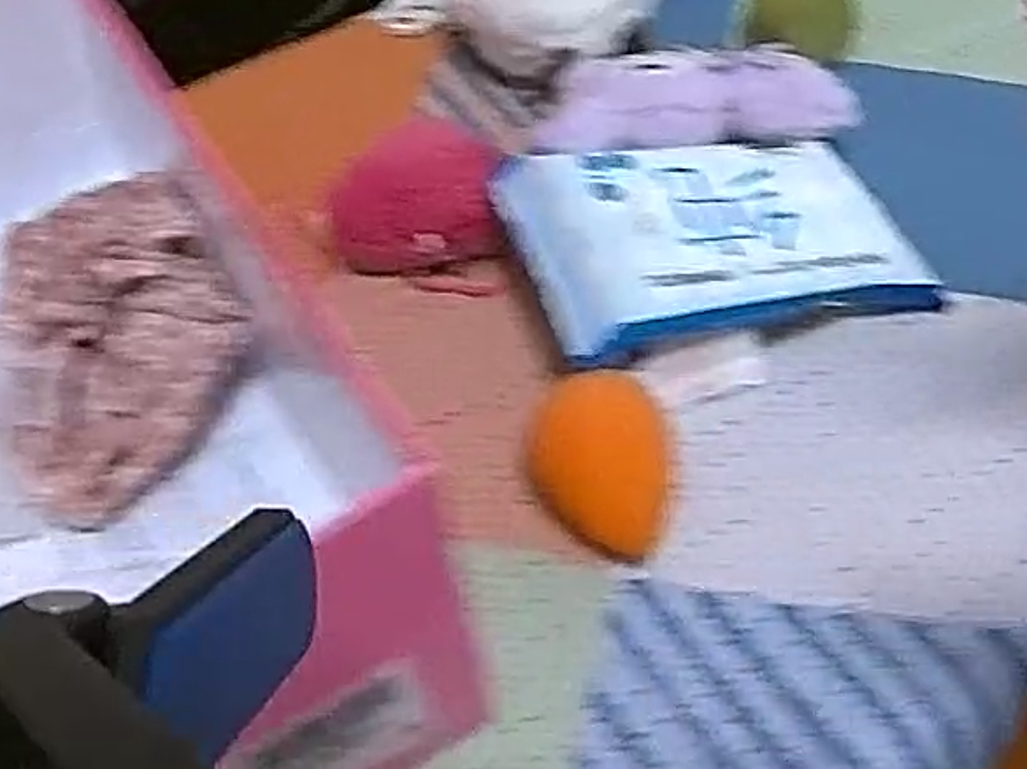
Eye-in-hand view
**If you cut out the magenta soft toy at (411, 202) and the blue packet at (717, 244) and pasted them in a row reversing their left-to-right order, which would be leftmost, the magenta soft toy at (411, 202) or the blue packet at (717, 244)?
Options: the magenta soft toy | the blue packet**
the blue packet

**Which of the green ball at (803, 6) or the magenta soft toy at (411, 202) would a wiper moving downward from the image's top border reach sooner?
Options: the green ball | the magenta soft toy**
the green ball

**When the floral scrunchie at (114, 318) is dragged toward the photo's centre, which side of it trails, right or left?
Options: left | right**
left

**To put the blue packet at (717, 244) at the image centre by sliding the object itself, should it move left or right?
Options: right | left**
left

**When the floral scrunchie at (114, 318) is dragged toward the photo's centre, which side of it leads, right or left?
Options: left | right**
right

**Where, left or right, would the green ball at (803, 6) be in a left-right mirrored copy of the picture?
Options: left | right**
left

